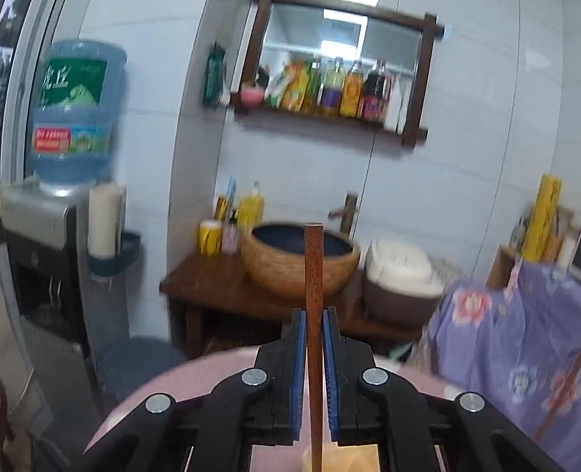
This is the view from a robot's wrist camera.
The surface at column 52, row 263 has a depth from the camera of 63.5 cm.
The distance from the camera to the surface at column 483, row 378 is 73.3 cm.
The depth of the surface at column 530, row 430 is 59.9 cm.
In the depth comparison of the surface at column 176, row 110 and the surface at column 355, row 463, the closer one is the surface at column 355, row 463.
